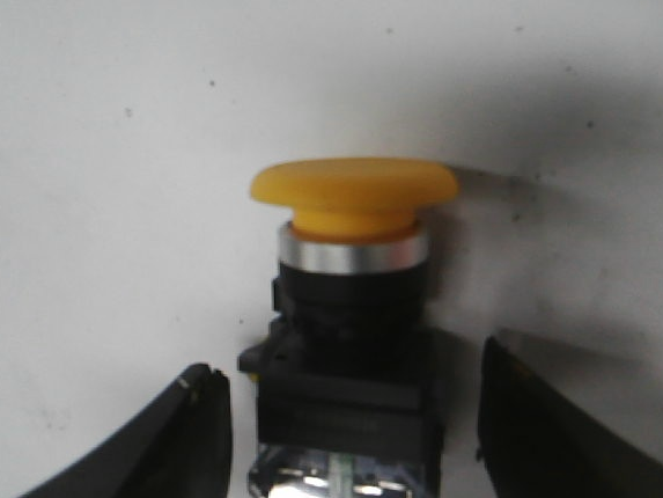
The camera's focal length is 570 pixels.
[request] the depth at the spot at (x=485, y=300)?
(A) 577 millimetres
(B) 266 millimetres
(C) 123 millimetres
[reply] (C)
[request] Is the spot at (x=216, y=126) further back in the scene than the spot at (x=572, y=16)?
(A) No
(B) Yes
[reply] (B)
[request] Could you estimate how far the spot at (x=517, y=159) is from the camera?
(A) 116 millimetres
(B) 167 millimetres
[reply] (A)
